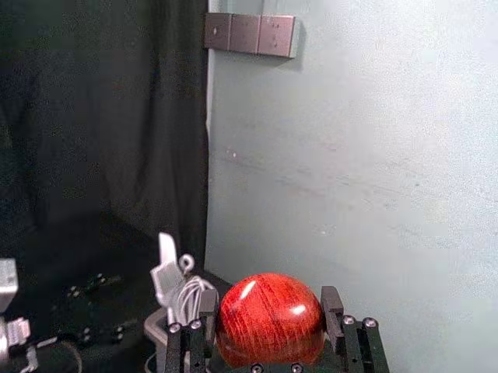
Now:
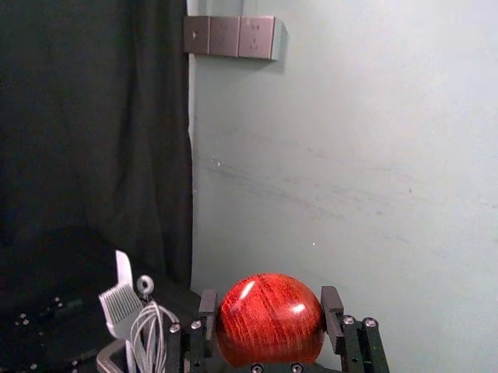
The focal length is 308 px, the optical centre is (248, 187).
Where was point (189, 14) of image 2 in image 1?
[210, 11]
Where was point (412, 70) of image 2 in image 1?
[424, 71]
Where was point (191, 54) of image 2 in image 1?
[211, 50]
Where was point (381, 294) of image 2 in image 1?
[386, 280]
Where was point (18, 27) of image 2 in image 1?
[54, 24]
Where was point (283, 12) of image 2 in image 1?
[302, 11]
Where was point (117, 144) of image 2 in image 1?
[140, 134]
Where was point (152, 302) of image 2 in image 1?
[196, 277]
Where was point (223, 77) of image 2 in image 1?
[242, 72]
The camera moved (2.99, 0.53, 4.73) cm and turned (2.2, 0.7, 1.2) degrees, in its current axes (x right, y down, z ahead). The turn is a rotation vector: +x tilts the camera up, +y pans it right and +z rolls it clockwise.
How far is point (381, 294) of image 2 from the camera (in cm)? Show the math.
Same point in image 1: (386, 280)
Lens distortion: small
Without the rotation = (386, 280) rotated by (-2.2, -0.7, -1.2) degrees = (385, 290)
Disparity in x = 385 - 381 = 4 px, too small to triangulate
Estimated depth: about 72.9 cm
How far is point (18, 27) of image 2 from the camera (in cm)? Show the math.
Same point in image 1: (54, 24)
Lens distortion: small
Without the rotation = (54, 24) rotated by (-2.2, -0.7, -1.2) degrees = (49, 42)
Disparity in x = 49 - 18 = 31 px
Pixels from centre = 49 - 248 = -199 px
Depth = (focal length * move right - pixels from centre * move ahead) / disparity = (308 * 2.99 - (-199) * 4.73) / 31 = (920.92 - (-941.27)) / 31 = 1862.19 / 31 = 60.1 cm
